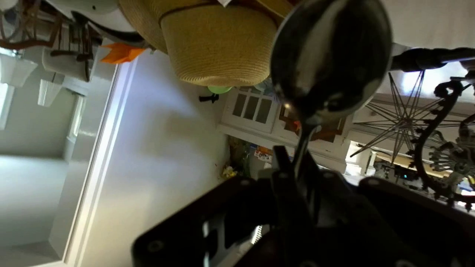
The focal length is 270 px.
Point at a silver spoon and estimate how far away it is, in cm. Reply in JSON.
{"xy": [330, 58], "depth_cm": 12.7}
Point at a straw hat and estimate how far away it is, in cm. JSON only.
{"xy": [215, 39], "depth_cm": 37.9}
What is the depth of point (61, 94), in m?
3.808
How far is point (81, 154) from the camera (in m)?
1.633
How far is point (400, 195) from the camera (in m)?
0.110
